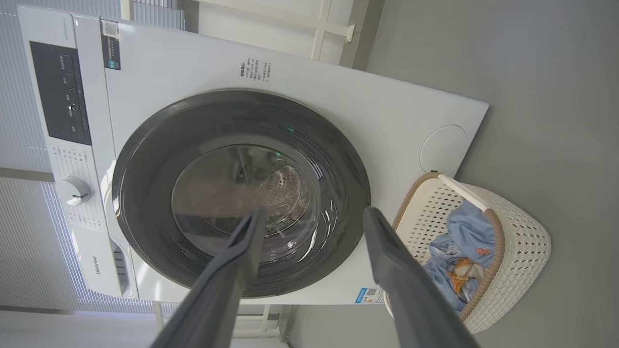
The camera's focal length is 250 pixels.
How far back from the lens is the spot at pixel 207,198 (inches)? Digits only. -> 19.7
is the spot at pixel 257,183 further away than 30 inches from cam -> No
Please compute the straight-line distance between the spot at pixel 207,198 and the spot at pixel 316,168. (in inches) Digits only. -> 9.1
